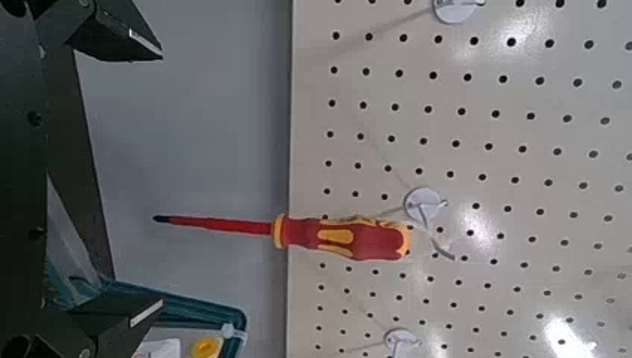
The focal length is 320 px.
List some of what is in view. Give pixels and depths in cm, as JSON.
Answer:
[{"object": "screwdriver", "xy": [321, 234], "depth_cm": 23.6}]

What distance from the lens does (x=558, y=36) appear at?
10.14 inches

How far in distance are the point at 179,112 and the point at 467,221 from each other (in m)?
0.33

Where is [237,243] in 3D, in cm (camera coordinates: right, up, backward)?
(-10.0, -7.6, -40.3)

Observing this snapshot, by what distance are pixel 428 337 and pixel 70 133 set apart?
18.61 inches

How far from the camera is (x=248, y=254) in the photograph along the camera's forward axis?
405 millimetres

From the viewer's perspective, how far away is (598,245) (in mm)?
304

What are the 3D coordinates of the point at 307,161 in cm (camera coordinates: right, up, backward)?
(-1.0, 2.1, -32.3)

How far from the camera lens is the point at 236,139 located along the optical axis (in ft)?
1.18

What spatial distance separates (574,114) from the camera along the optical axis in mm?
272

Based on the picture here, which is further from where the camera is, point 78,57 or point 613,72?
point 78,57

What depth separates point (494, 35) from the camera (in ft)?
0.87

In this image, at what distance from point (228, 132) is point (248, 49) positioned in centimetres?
8.9

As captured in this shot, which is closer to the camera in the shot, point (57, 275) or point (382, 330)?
point (57, 275)

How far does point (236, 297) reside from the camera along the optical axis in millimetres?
431

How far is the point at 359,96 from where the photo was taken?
0.971ft

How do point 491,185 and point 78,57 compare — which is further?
point 78,57

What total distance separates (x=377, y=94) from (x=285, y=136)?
0.361 ft
